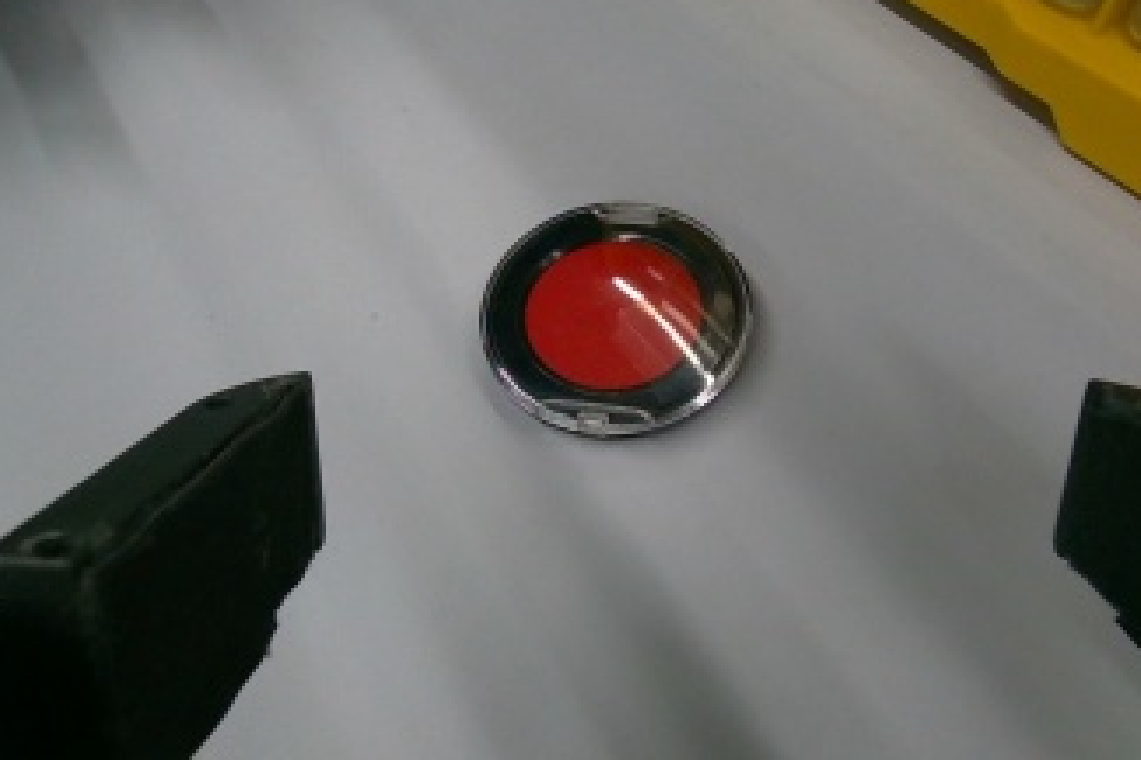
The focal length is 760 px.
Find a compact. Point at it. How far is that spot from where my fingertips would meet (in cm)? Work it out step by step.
Where the fingertips would meet: pixel (671, 383), depth ≈ 11.2 cm
Compact: pixel (614, 320), depth ≈ 17.5 cm
Forward = object depth − fingertip depth = 17.5 − 11.2 = 6.3 cm
Right of the fingertips ≈ -0.8 cm
Down from the fingertips ≈ -1.1 cm
Straight-line distance = √(forward² + right² + down²) = √(6.3² + (-0.8)² + (-1.1)²) = 6.4 cm
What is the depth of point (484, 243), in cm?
19.9
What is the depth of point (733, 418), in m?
0.168
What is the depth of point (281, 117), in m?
0.232
